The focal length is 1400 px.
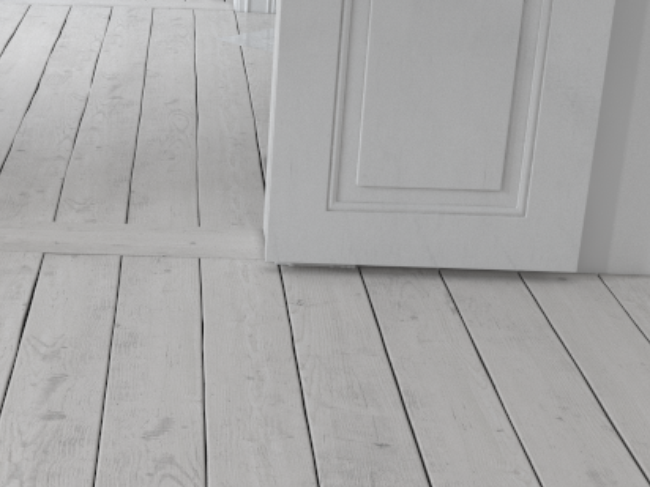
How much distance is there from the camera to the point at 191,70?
4.83 metres

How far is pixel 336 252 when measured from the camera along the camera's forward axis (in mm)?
3020

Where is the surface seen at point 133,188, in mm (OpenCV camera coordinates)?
(-485, -140, 3521)

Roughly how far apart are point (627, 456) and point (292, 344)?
680 mm

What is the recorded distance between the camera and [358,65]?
289 cm

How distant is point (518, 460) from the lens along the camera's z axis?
7.55 feet

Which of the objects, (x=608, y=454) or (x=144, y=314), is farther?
(x=144, y=314)

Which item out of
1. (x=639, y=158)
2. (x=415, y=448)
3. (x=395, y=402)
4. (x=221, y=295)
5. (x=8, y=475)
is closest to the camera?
(x=8, y=475)

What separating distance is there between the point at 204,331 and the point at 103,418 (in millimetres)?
418

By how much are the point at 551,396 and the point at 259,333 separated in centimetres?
56

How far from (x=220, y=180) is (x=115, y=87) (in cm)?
105

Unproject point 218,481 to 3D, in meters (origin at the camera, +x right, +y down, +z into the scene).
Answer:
(-0.16, 0.37, 2.15)

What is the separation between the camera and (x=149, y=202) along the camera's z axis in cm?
342

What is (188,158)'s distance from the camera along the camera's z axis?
12.5 ft

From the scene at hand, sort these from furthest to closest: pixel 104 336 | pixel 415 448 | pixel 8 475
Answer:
1. pixel 104 336
2. pixel 415 448
3. pixel 8 475

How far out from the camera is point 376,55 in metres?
2.88

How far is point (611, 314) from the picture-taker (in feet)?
9.64

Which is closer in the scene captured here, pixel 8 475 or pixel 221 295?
pixel 8 475

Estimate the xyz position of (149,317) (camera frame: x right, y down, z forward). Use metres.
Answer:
(-0.35, 0.15, 2.74)

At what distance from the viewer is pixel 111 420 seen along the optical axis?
91.1 inches

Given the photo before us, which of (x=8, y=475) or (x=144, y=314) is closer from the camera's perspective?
(x=8, y=475)

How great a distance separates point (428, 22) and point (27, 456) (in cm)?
125

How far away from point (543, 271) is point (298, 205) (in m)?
0.57
